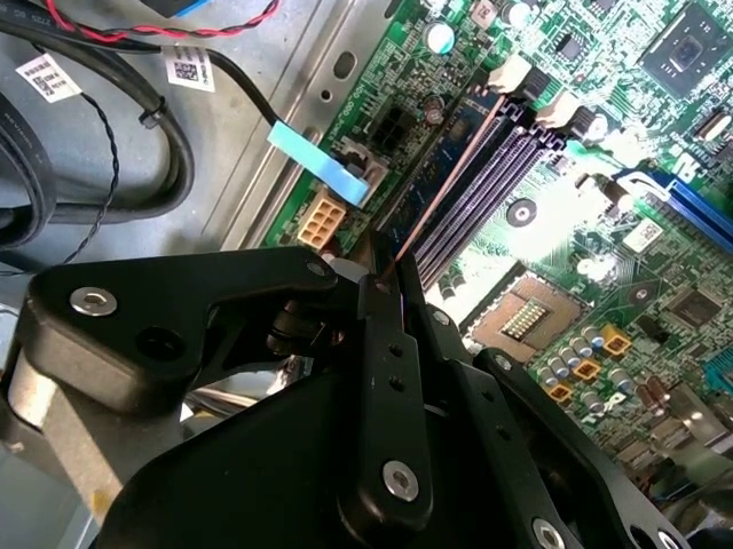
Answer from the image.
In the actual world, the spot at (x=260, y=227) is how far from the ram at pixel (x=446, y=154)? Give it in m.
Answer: 0.078 metres
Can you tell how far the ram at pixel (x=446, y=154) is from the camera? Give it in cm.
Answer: 15.6 centimetres
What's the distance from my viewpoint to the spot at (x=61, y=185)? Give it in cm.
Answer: 17.3 centimetres
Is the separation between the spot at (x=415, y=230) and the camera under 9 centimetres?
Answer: no
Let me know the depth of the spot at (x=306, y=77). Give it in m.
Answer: 0.158 metres
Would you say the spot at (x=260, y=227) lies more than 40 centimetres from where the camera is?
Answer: no
